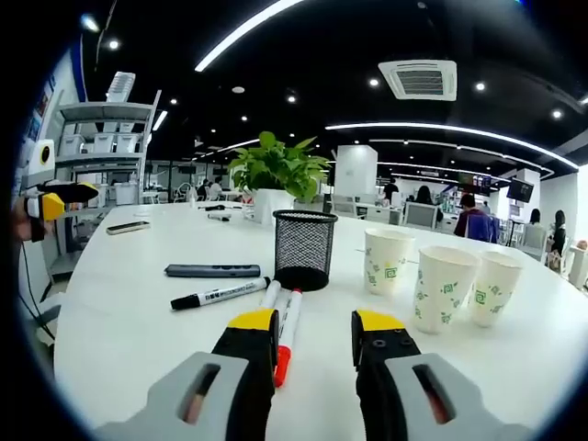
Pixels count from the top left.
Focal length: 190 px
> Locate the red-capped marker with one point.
287,335
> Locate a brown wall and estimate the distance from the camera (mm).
I'd need a view that shows the brown wall, and this one doesn't.
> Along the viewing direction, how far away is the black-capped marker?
194 mm.
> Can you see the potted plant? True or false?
True.
